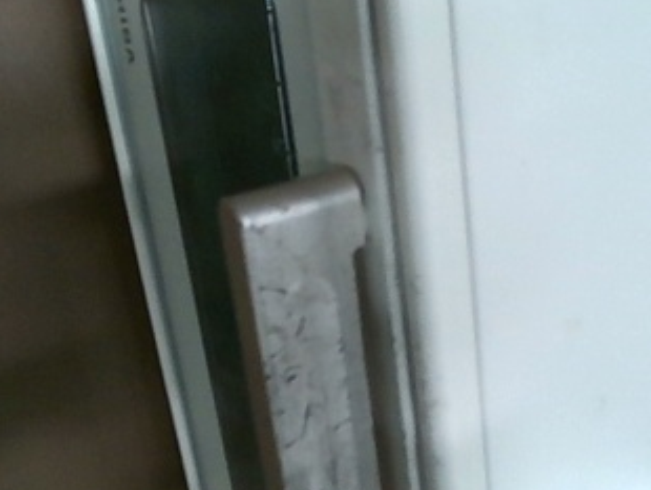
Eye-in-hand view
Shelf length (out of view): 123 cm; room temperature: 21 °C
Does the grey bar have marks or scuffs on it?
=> Yes, dark scuffs.
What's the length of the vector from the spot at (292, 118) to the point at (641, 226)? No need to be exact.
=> 86 millimeters.
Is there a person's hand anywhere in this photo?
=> No, there's no hand in view.
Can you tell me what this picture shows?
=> It's a slightly blurry close-up of a worn, silvery-grey handle-like bar in front of a dark panel with a pale frame, next to a white surface.
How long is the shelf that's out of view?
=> The shelf is 123 cm long.
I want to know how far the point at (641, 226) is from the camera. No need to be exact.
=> 188 millimeters.
